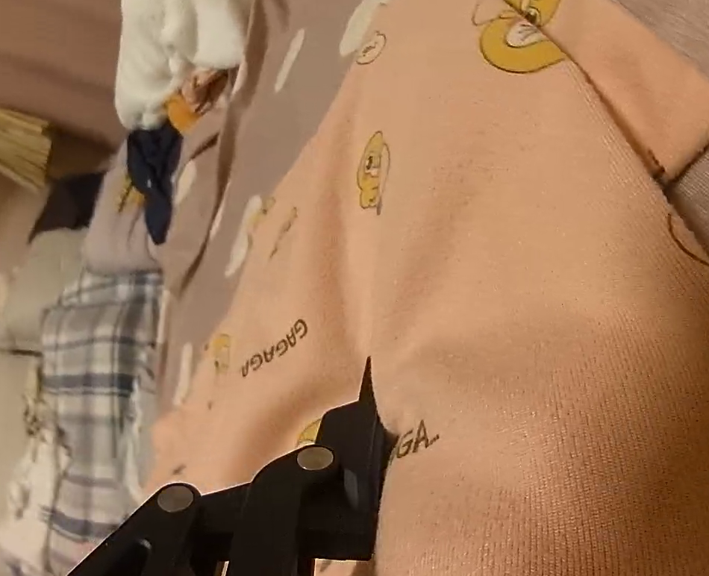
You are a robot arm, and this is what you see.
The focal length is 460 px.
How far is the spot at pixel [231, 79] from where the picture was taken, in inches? 21.2 in
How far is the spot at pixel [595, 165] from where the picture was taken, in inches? 2.6 in
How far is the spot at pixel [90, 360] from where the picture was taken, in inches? 31.2 in
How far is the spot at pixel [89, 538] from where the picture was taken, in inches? 24.6 in
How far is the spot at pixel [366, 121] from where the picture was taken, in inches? 5.5 in
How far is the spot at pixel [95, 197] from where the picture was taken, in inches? 50.0 in
